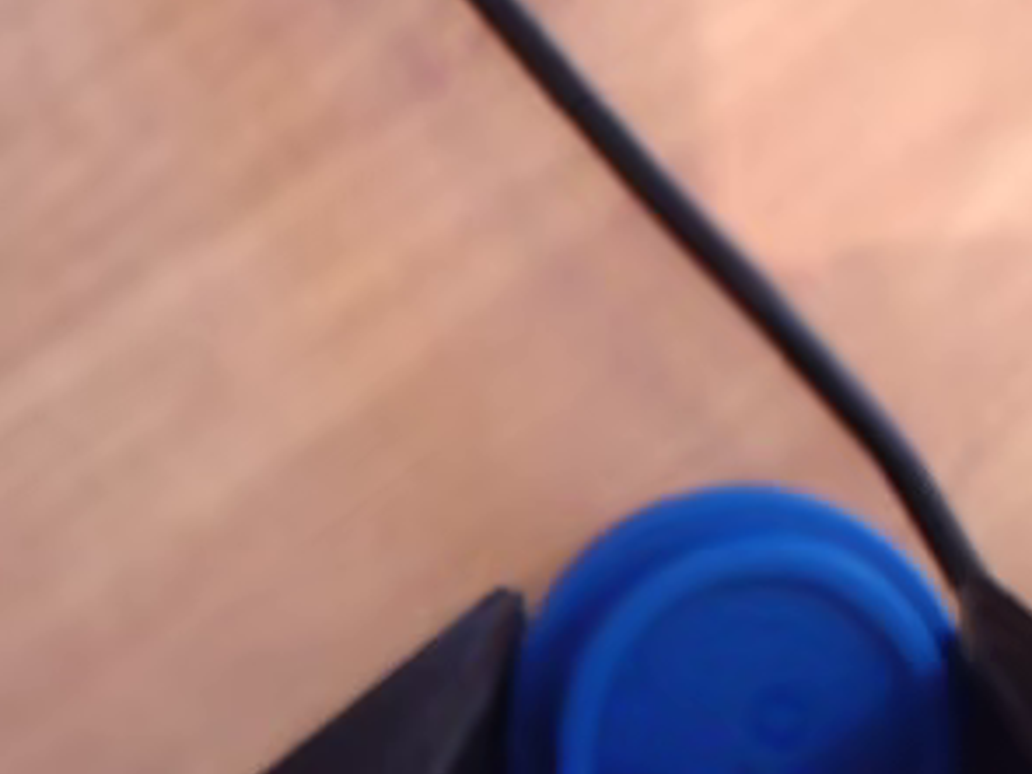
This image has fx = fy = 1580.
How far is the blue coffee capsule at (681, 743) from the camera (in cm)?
11.3
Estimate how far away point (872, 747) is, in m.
0.11
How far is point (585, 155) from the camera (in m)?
0.17
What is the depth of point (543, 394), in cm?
16.8
